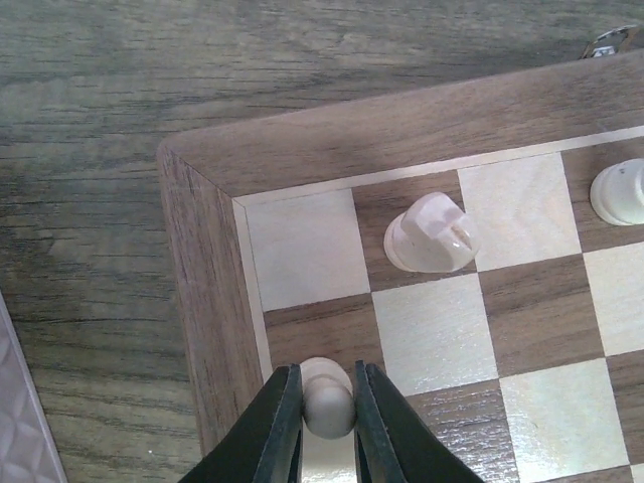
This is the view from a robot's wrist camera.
Camera-to-cream knight near <431, 232> range? Give it in m. Answer in JSON. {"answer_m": 0.075}
Depth estimate for the cream pawn near <328, 406>, please. Give it in m. Answer in JSON. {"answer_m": 0.086}
Which lies at a shorter distance from the camera: the spot at pixel <108, 328> or the spot at pixel <408, 370>? Answer in JSON. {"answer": "spot at pixel <408, 370>"}
What's the extra depth of the spot at pixel <43, 61> beyond the spot at pixel <444, 376>? Give it in m. Answer in JSON. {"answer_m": 0.031}
What's the distance from my viewpoint to the spot at pixel <281, 160>? Give it in m. Answer in JSON. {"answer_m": 0.112}
I want to know how far the cream knight near <431, 232> is from the cream pawn near <328, 406>. Give it in m. Answer in JSON. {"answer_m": 0.044}
What's the camera's distance to the spot at pixel <554, 273>? Give it in m. Answer in JSON. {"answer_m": 0.111}
